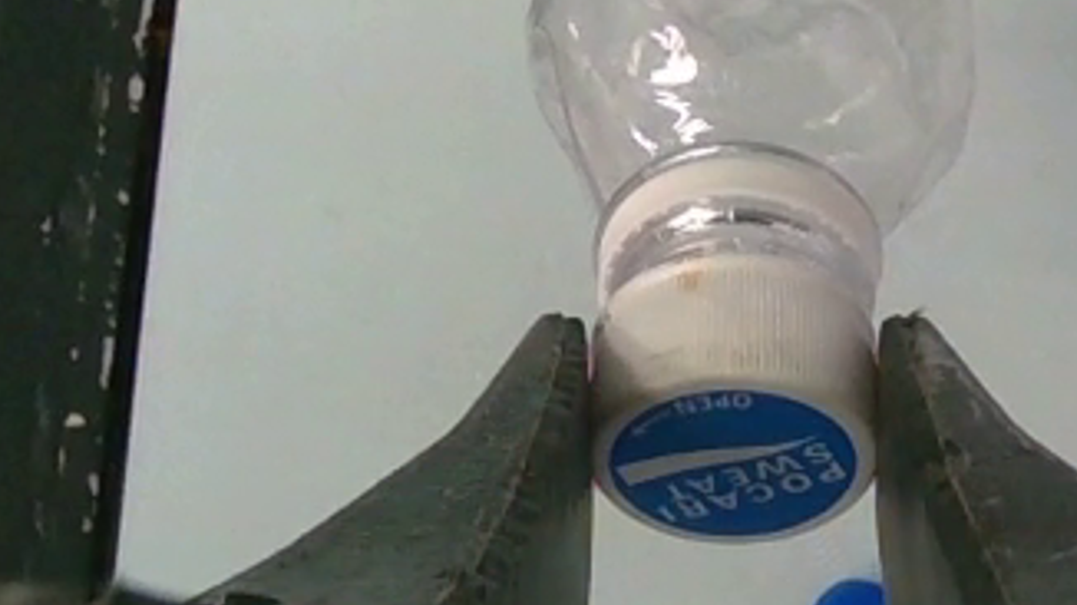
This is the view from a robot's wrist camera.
Give me the depth of the white bottle cap at (738, 335). (in cm) -> 13.2 cm
How wide must the gripper open to fit around the white bottle cap at (738, 335)? (in cm) -> 2.7 cm
The white bottle cap at (738, 335): how long? (in cm) -> 4.1 cm
